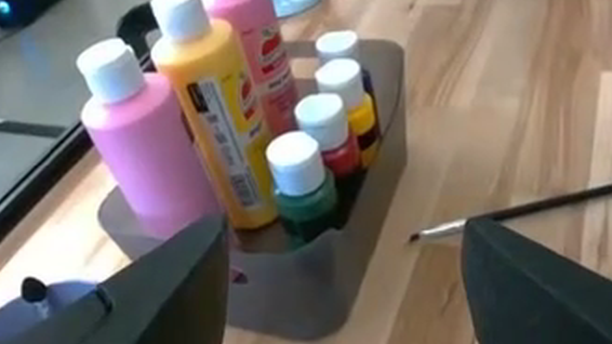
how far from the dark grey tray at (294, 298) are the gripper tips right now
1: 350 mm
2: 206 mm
2
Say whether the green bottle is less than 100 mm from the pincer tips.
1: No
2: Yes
1
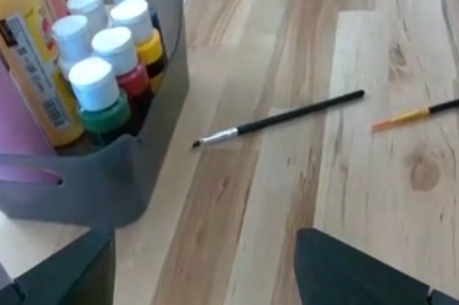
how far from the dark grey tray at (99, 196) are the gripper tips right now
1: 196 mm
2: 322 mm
1
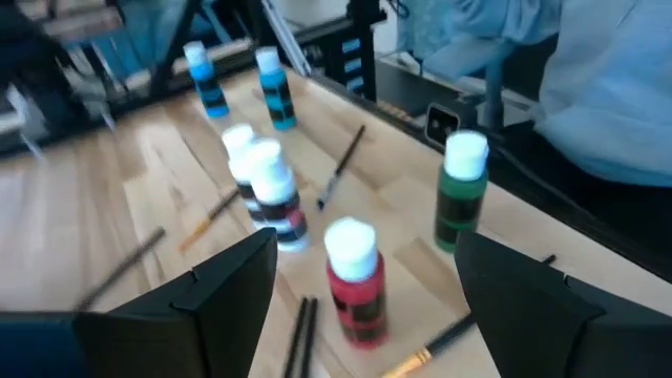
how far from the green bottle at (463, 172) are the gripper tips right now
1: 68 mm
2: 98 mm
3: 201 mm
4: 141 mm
4
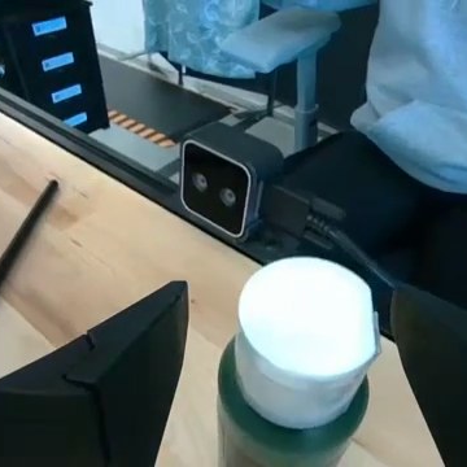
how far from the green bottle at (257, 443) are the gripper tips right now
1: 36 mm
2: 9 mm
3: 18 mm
1
